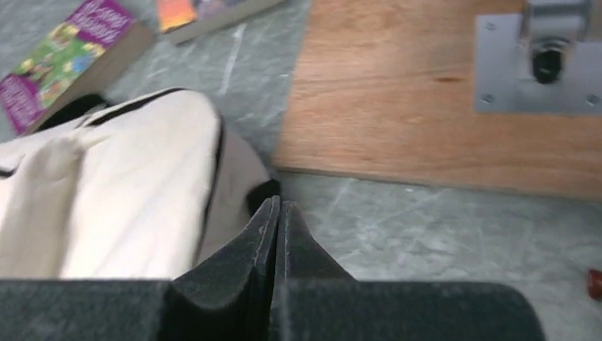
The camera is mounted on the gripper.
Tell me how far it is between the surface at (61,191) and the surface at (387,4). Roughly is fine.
35 centimeters
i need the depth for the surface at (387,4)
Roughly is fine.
43 centimeters
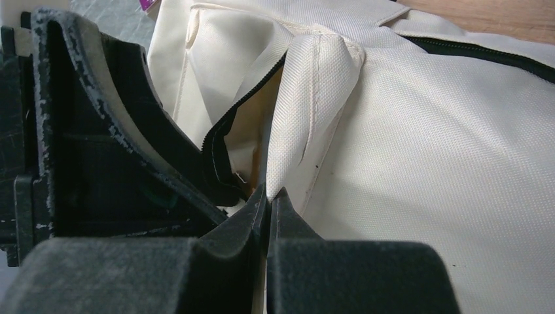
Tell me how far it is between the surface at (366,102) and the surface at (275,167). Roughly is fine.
10 centimeters
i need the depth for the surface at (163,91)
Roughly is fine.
30 centimeters
